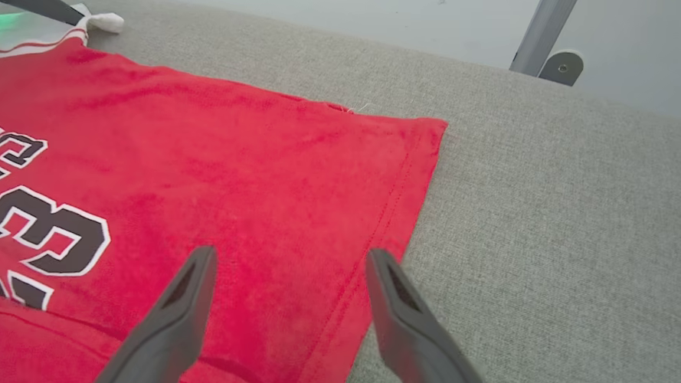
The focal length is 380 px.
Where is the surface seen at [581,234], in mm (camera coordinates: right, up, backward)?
(125, -22, -214)

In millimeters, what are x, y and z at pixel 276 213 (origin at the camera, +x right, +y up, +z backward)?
(-34, -12, -197)

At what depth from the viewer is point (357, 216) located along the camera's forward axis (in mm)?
201

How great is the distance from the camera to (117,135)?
221mm

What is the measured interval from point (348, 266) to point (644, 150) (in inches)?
8.14

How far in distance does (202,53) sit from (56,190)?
16.1cm

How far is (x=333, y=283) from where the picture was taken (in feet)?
0.58

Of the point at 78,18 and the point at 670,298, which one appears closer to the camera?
the point at 670,298

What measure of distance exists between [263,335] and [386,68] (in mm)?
219

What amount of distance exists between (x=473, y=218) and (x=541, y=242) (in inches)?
1.36

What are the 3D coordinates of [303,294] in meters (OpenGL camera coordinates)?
(-0.017, -0.048, -0.173)

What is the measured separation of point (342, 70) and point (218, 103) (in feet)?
0.33

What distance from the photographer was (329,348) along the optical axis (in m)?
0.16

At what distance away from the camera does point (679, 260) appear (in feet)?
0.69

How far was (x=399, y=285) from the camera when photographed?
9.4cm

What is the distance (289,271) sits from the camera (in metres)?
0.18

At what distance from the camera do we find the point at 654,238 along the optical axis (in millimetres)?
215

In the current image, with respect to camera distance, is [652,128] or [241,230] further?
[652,128]

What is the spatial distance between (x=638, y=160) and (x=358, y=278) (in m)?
0.20

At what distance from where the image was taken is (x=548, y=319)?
186 mm
